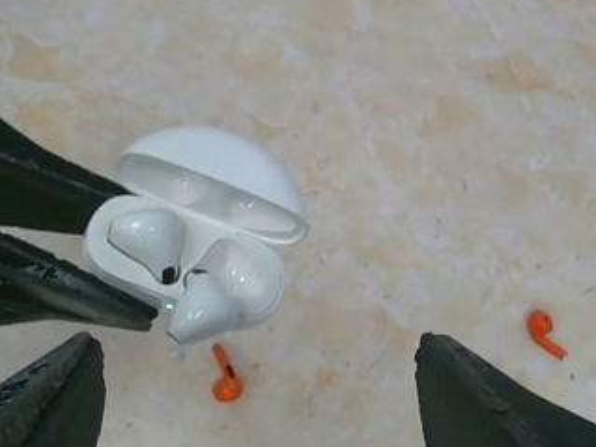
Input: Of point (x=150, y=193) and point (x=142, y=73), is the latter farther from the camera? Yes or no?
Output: Yes.
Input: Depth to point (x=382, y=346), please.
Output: 424 mm.
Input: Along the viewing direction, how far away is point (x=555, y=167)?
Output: 479 mm.
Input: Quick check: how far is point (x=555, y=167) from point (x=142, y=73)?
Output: 270 mm.
